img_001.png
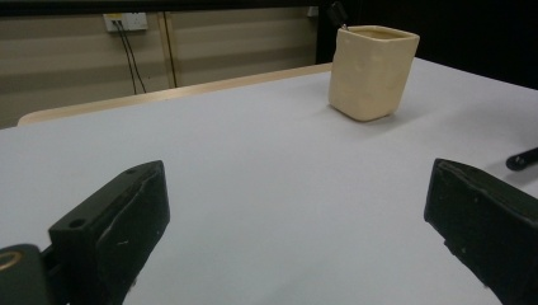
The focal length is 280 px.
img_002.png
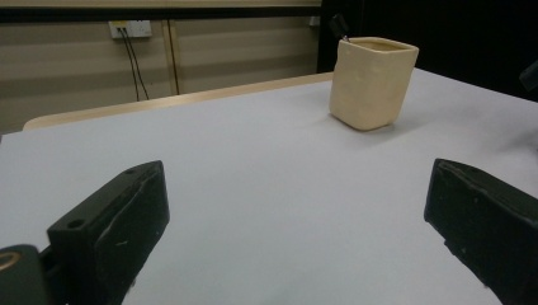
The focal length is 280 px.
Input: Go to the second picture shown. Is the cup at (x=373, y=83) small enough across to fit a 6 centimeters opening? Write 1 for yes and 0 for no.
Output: 0
